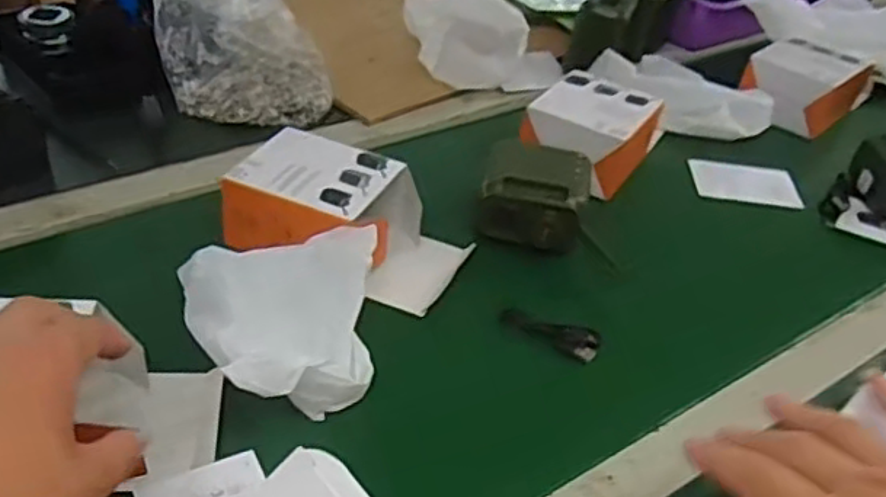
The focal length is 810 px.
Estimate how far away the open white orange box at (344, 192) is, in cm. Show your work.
Endpoints: (227, 173), (465, 262)
Actual size ~ 19.8 cm
Size in pixels = sqrt((465 - 227)**2 + (262 - 173)**2) = 254 px
Depth = focal length * actual size / size in pixels = 810 * 19.8 / 254 = 63.1 cm
